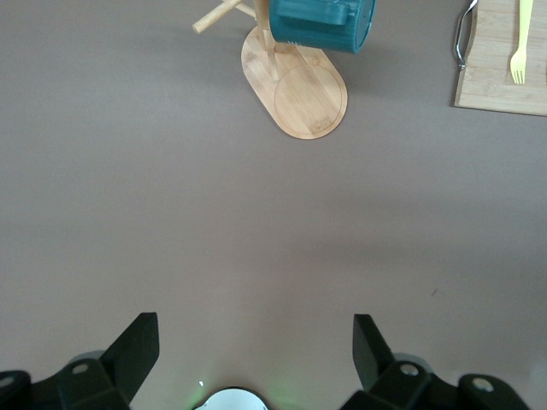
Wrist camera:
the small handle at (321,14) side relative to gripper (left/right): right
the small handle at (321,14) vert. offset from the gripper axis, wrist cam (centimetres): up 23.5
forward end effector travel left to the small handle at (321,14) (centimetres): 17.4
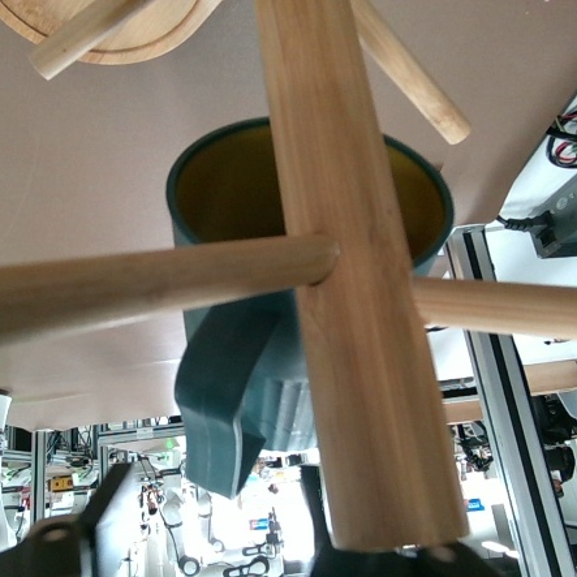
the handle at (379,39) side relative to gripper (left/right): right
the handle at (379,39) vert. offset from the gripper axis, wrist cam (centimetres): up 15.2
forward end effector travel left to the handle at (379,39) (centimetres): 1.1
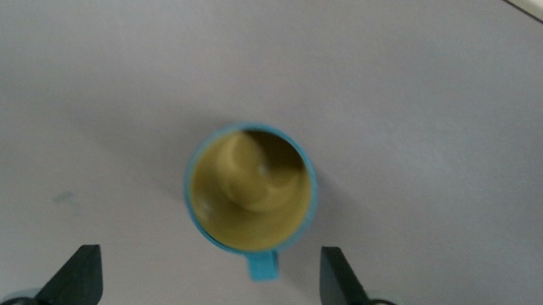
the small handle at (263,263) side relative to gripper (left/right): right
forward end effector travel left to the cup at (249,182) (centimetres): 16.8
